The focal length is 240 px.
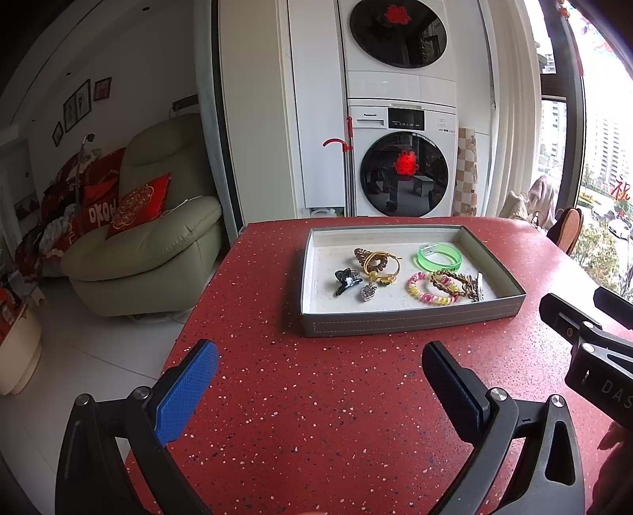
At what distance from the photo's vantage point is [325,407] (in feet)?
0.644

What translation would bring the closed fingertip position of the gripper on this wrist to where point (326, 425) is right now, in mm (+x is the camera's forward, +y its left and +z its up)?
(51, -7, -99)

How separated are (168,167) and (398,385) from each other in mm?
1568

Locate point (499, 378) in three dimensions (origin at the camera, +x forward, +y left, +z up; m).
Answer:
(0.186, -0.190, -0.113)

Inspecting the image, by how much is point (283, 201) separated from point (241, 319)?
83.2cm

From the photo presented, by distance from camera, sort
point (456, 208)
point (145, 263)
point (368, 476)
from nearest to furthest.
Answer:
point (368, 476)
point (145, 263)
point (456, 208)

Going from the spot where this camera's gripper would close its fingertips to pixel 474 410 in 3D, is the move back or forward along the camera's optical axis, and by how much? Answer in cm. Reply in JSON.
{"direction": "back", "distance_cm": 7.2}

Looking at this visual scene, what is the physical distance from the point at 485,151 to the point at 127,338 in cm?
239.4

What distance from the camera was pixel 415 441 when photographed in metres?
0.156

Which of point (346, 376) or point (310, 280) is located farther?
point (310, 280)

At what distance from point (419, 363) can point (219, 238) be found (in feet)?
3.678

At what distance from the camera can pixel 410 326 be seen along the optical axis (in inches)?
10.05

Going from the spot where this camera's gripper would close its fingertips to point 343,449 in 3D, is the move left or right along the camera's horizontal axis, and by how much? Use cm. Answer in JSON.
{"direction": "right", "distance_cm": 2.1}

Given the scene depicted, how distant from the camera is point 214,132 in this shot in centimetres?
87.8

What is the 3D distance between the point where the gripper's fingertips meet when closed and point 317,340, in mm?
141

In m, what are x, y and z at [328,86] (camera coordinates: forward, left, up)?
(0.982, -0.046, 0.931)

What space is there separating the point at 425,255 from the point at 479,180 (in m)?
1.317

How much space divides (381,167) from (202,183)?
978 mm

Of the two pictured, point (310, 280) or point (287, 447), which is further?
point (310, 280)

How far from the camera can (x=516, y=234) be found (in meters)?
0.440

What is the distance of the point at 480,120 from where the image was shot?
1.065 m

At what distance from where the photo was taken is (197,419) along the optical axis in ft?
0.605

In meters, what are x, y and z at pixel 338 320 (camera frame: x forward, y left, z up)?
(0.249, -0.021, -0.052)

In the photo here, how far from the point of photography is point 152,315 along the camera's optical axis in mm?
1106

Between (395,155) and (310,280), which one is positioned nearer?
(310,280)

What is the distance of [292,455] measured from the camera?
159mm

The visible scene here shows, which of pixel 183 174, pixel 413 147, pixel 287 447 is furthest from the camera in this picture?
pixel 183 174
